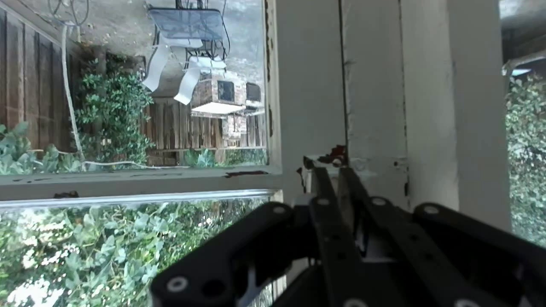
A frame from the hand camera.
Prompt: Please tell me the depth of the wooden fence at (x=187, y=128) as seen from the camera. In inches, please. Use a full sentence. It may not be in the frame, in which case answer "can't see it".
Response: Seen from the camera, the wooden fence at (x=187, y=128) lies at a depth of 192.5in.

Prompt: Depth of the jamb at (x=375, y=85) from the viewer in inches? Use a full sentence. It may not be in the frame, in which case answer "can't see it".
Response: In this image, the depth of the jamb at (x=375, y=85) is roughly 8.9in.

